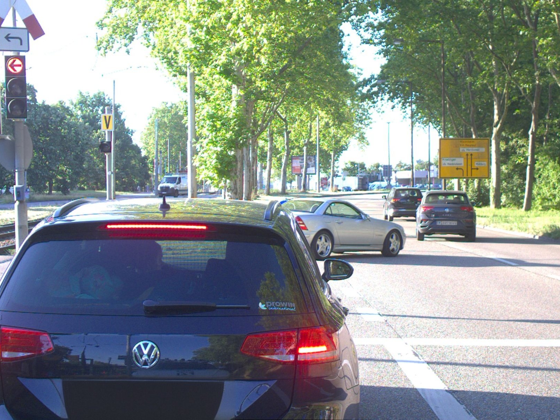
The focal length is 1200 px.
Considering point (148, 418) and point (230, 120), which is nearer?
point (148, 418)

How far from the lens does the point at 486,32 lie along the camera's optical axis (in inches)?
2528

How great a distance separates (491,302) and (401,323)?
317cm

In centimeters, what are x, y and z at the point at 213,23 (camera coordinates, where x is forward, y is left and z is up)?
(4051, 224, 626)

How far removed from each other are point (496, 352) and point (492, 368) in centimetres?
107

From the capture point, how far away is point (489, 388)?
30.4 feet

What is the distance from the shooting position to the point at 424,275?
21.3 m

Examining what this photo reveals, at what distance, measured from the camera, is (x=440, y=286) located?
18.7 meters

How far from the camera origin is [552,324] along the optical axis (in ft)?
44.9

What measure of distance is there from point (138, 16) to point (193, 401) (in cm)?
5883

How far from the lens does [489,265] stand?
2436 centimetres

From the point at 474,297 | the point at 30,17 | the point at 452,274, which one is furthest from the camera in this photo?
the point at 452,274

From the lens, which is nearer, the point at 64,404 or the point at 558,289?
the point at 64,404

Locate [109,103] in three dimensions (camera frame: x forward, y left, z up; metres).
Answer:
(27.71, 3.95, 2.45)

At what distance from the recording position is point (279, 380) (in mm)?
4628

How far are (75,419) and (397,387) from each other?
208 inches

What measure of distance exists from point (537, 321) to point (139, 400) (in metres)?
9.79

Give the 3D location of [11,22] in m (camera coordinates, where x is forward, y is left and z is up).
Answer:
(15.36, 3.45, 2.39)

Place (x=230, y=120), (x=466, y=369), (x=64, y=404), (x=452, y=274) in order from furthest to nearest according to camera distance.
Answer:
(x=230, y=120) → (x=452, y=274) → (x=466, y=369) → (x=64, y=404)

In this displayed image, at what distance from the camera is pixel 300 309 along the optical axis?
4892mm

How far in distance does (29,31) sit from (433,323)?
6.41 meters

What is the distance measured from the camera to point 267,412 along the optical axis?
15.5ft
